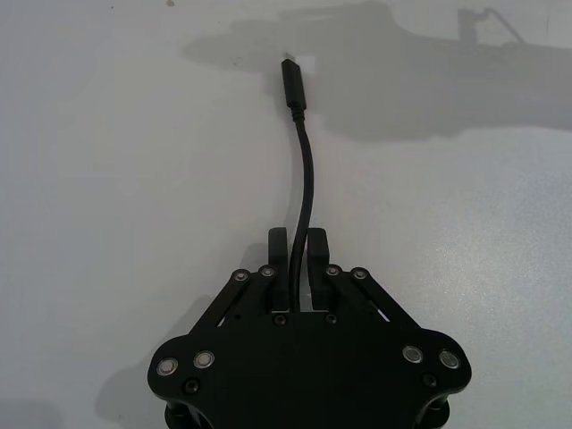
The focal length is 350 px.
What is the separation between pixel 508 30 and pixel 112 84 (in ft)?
0.874

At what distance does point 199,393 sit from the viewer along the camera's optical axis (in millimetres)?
93

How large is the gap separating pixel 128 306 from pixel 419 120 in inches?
7.69

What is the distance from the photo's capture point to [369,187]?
19.7cm

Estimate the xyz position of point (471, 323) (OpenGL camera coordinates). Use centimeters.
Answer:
(9.0, -5.2, -16.9)

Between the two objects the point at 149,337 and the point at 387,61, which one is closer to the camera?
the point at 149,337

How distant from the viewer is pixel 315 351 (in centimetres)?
10.4

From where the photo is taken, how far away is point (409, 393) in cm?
9.3

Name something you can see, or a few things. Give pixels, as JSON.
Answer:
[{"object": "cable", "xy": [306, 171]}]

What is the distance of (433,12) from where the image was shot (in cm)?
24.3

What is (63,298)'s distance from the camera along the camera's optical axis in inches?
7.19

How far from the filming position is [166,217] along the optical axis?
0.194 metres

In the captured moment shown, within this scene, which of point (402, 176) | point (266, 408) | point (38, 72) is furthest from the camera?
point (38, 72)

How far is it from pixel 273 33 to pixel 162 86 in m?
0.083

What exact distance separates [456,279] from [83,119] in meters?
0.234

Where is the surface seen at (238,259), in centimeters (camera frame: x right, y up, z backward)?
(-2.5, -2.3, -18.6)

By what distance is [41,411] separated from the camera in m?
0.161
